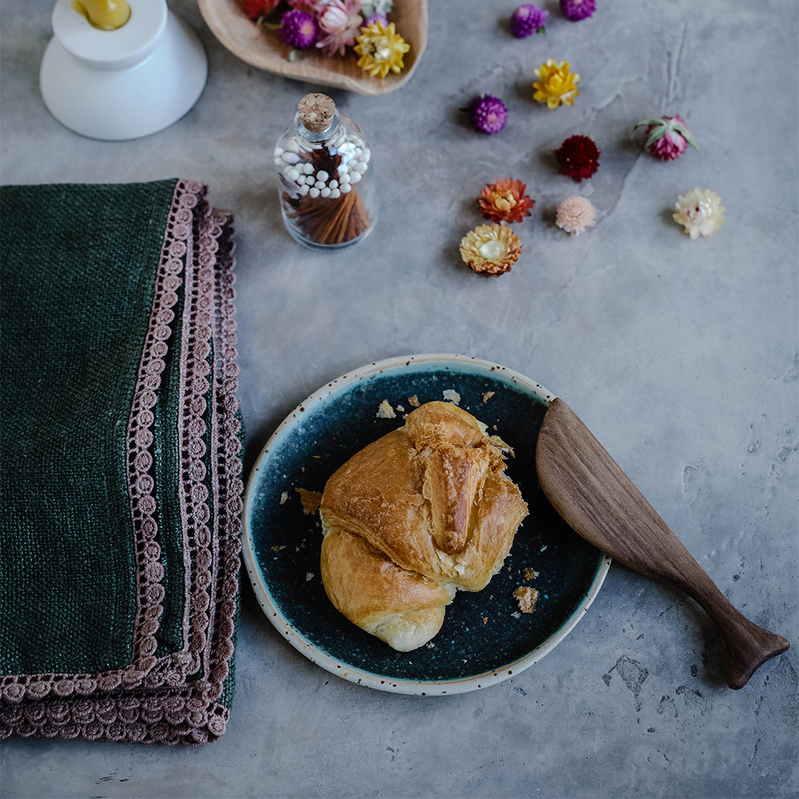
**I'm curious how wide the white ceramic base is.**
9.8 centimeters

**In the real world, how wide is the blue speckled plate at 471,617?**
19.6 centimeters

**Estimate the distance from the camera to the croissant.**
55.7 centimeters

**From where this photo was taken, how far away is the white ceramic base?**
63.4 centimeters

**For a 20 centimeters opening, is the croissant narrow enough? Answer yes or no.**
Yes

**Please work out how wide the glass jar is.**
5.1 centimeters

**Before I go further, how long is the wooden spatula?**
17.4 centimeters

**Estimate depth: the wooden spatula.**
58.6 centimeters

